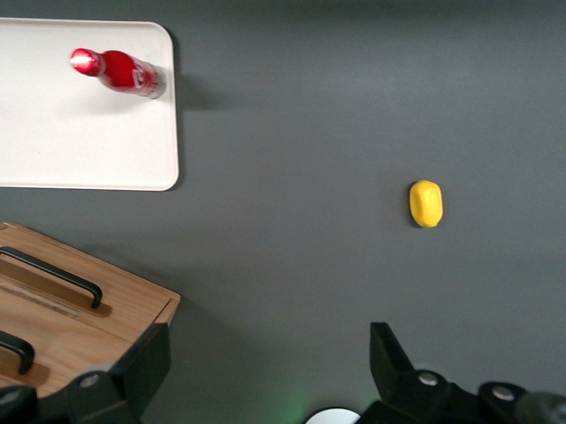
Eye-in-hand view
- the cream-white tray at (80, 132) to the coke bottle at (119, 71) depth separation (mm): 148
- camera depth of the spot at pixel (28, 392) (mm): 92
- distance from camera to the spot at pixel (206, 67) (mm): 547
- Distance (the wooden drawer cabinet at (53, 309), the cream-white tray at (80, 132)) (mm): 291
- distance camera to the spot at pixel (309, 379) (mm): 692
